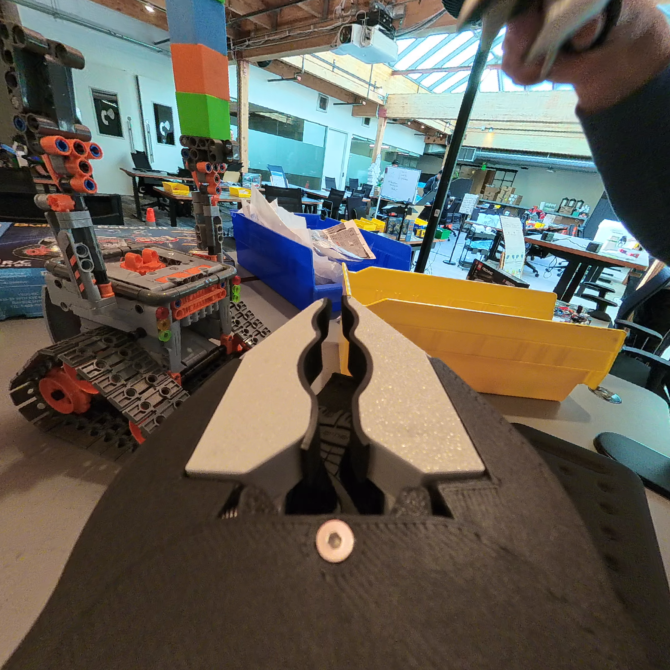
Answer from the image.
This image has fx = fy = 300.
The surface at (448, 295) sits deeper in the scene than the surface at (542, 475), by 31 cm.
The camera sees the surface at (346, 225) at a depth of 62 cm.
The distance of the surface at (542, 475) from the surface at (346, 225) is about 62 cm.
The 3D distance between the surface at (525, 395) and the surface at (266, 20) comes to 687 cm.
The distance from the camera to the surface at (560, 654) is 4 cm.
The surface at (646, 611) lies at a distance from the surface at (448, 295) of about 29 cm.
